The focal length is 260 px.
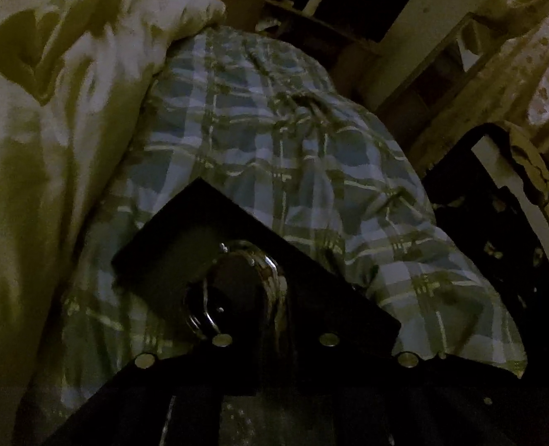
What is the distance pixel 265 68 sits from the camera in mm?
429

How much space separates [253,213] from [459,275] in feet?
0.705

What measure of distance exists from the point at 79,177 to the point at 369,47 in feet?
6.333

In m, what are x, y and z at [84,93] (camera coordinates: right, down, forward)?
(-0.158, -0.107, 0.146)

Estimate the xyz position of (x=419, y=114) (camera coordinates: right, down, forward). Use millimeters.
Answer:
(1001, -754, 1437)

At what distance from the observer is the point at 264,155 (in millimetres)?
299

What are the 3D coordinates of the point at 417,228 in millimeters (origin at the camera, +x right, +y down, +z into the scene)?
(165, 7, 262)

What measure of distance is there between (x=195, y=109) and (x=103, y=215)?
0.654 feet

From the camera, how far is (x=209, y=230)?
185mm

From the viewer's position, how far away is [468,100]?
1053 millimetres

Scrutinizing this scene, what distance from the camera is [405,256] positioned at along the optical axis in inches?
9.52

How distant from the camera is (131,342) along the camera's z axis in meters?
0.154

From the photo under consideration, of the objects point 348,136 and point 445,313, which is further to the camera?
point 348,136

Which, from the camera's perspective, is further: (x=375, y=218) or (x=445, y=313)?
(x=375, y=218)

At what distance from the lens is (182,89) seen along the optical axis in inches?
12.77

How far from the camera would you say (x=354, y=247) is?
266 mm

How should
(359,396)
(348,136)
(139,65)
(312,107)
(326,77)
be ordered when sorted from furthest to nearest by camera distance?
(326,77), (312,107), (348,136), (139,65), (359,396)

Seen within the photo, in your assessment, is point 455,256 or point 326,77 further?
point 326,77

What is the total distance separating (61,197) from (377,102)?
2057mm

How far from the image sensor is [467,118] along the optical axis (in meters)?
1.077

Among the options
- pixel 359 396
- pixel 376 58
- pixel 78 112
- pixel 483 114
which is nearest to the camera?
pixel 359 396

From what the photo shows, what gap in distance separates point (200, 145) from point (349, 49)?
159.4cm

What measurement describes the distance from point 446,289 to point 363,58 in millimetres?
1749
